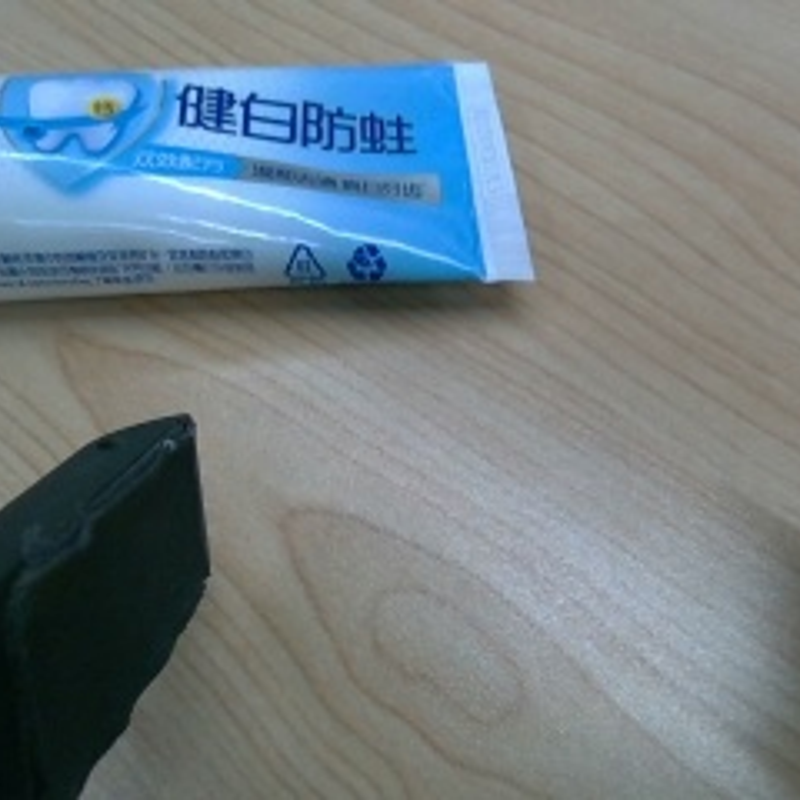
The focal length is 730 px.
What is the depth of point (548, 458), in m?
0.119
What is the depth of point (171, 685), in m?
0.102
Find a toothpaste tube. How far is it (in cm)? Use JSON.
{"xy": [21, 188], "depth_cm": 11.5}
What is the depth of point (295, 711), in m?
0.101
